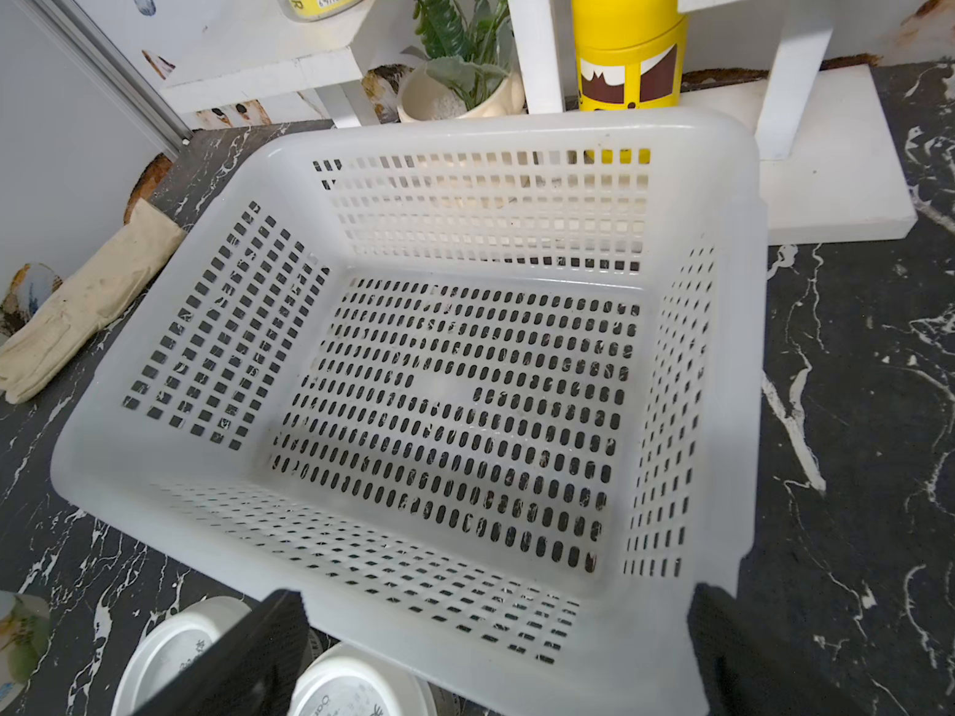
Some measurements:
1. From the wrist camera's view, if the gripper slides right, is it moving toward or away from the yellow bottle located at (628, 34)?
toward
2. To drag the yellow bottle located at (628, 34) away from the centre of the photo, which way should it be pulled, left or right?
right
